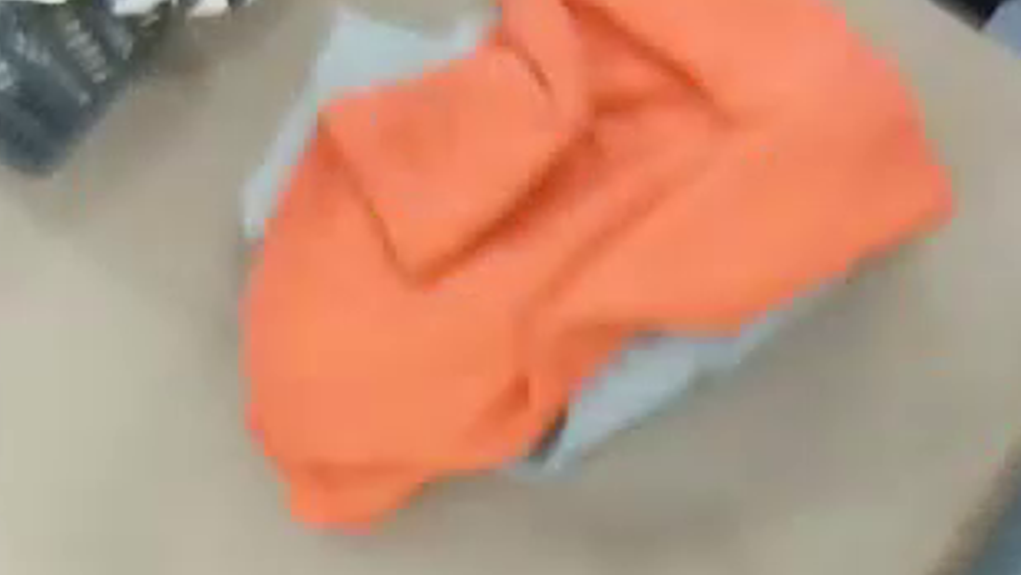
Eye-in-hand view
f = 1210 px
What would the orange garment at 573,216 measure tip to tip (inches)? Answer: 11.1 inches
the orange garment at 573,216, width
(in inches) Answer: 6.5 inches
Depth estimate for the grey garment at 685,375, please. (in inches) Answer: 19.1 inches
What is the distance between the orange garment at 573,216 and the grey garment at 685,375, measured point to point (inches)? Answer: 3.1 inches
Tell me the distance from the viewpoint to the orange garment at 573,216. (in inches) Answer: 18.1 inches
